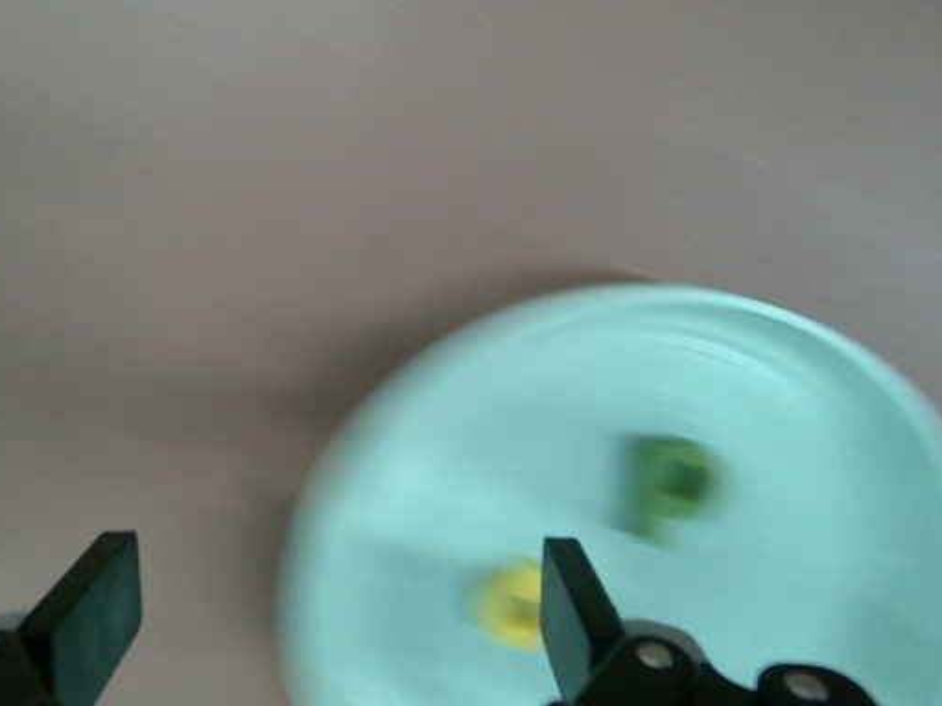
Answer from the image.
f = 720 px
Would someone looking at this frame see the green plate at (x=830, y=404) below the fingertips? No.
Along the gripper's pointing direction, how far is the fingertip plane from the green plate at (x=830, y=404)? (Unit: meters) Something like 0.048 m.
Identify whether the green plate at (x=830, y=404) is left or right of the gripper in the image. Right.
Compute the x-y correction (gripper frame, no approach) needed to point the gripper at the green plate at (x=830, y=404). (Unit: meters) Move the gripper 0.141 m to the right and 0.022 m up.
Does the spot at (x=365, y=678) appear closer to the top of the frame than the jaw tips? No.
